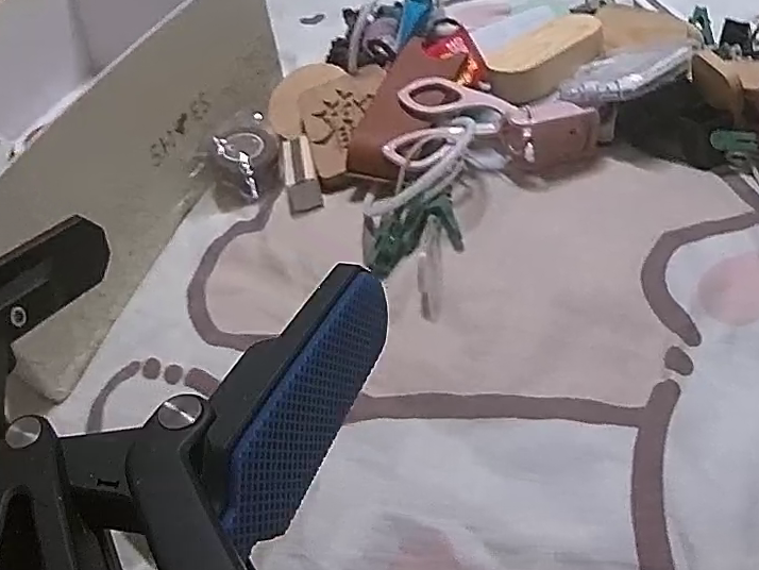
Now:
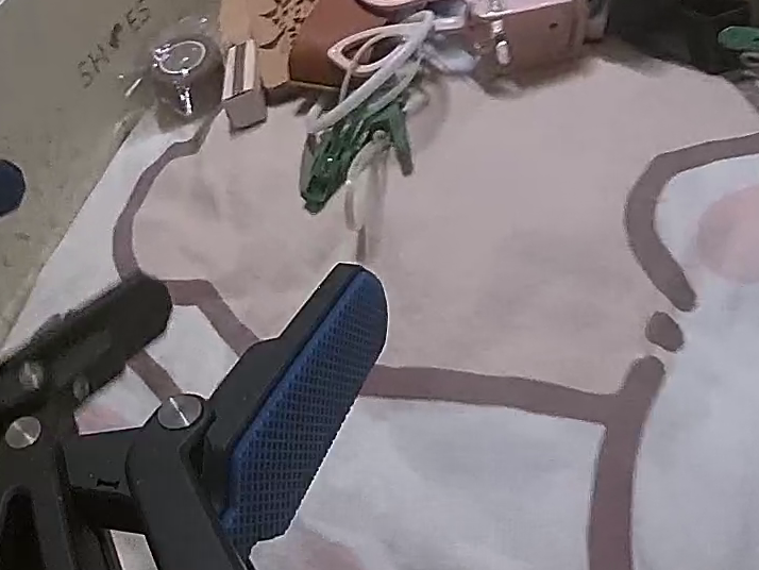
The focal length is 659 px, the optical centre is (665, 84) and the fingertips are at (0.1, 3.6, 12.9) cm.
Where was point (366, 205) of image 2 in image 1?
[429, 275]
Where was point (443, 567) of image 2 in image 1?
[521, 540]
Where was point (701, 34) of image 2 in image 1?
[693, 138]
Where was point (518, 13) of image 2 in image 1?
[544, 121]
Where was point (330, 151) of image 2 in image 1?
[393, 231]
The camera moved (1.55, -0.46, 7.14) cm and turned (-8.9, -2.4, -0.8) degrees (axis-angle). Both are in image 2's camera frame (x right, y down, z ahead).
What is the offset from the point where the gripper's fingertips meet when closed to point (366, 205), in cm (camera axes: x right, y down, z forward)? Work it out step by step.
Match in image 1: (429, 275)
Lens distortion: noticeable, but triangulation still works here
Corrected for the turn = (429, 275) rotated by (8.9, 2.4, 0.8) degrees = (465, 163)
Parallax in x = 465 - 366 = 99 px
Pixels from centre = 465 - 665 = -200 px
Depth = (focal length × move right - pixels from centre × move ahead) / parallax = (659 × 1.55 - (-200) × 7.14) / 99 = (1021.45 - (-1428)) / 99 = 2449.45 / 99 = 24.7 cm
Right of the camera ≈ -12.3 cm
Down from the camera ≈ 4.9 cm
Offset = (right, down, depth) - fingertips = (-12.3, 4.9, 24.7) - (0.1, 3.6, 12.9) = (-12.4, 1.3, 11.8) cm
Between the fingers? no
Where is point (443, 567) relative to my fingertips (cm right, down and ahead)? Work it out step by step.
Match in image 1: (521, 540)
Lens distortion: too large to triangulate
Estimated depth ≈ 13.4 cm
Right of the camera ≈ -6.0 cm
Down from the camera ≈ 12.9 cm
Offset = (right, down, depth) - fingertips = (-6.0, 12.9, 13.4) - (0.1, 3.6, 12.9) = (-6.1, 9.3, 0.5) cm
Between the fingers? no
